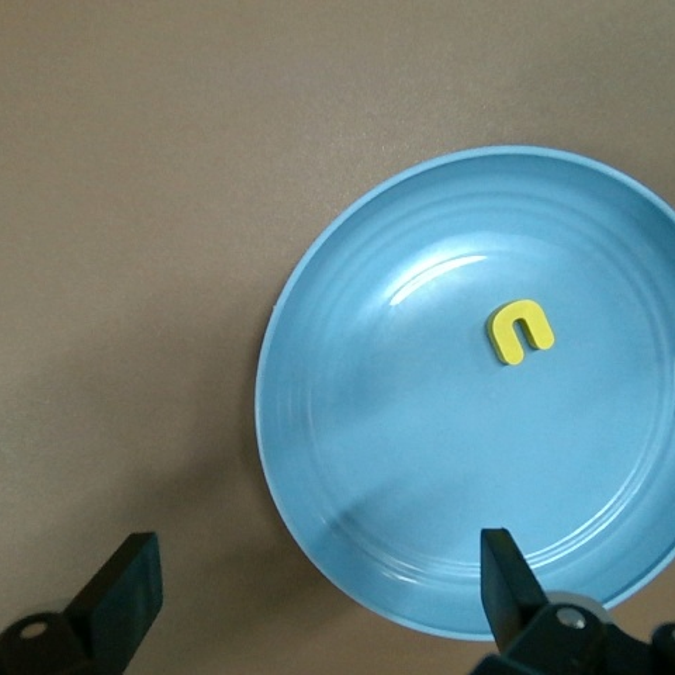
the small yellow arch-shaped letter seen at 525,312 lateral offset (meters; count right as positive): 0.079
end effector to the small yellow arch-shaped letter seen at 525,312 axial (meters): 0.063
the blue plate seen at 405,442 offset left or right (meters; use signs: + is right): 0.032
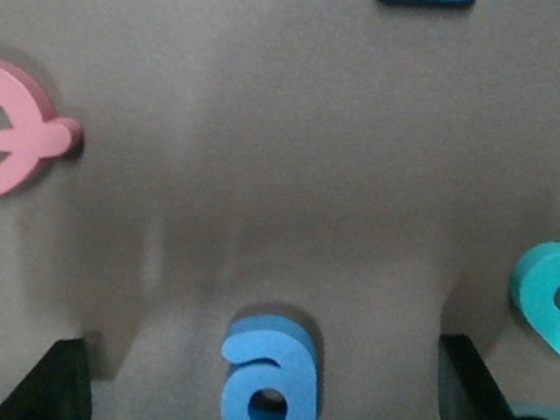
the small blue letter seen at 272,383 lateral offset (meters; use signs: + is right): 0.003
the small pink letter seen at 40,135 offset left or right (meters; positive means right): -0.050
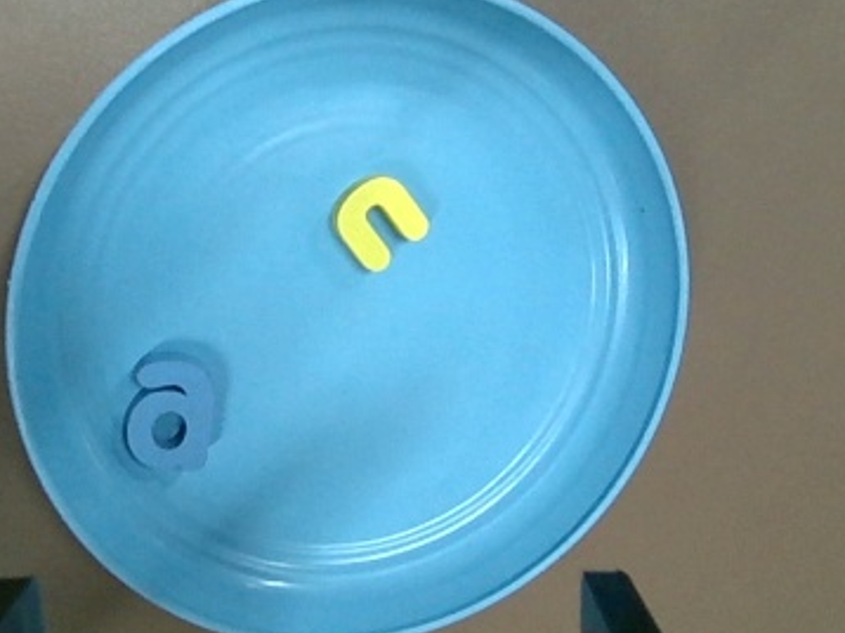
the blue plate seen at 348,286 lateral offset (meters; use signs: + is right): 0.004
